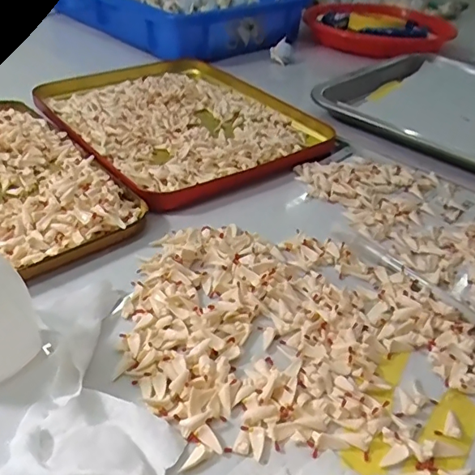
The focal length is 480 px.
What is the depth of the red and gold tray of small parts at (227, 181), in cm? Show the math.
Opposite edges: (33, 89), (335, 136)
Real span ≈ 29.5 cm
Span in the image = √((335 − 33)² + (136 − 89)²) = 306 px
Depth = focal length × real span ÷ span in the image = 480 × 29.5 ÷ 306 = 46.3 cm
